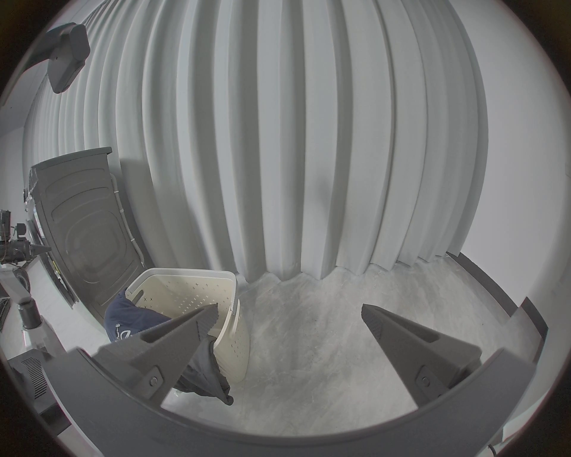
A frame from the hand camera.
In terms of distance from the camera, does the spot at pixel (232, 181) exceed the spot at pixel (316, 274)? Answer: no
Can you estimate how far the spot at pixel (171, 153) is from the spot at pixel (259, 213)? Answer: Roughly 0.531m in a straight line.
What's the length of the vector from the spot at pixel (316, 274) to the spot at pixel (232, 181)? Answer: Roughly 0.652m in a straight line.
